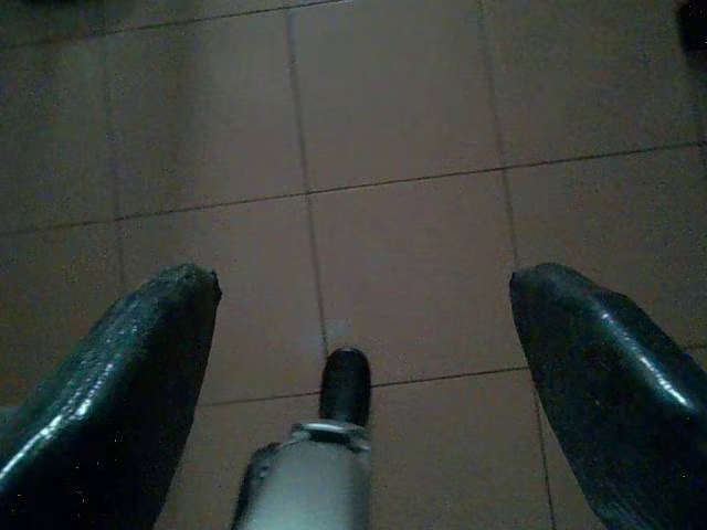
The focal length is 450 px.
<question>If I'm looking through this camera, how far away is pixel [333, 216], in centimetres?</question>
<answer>66.6</answer>
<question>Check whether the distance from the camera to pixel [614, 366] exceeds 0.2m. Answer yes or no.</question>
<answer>No</answer>
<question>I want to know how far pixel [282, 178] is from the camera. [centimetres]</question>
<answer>67.3</answer>
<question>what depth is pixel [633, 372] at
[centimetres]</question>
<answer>6.2</answer>
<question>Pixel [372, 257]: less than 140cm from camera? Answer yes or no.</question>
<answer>Yes</answer>
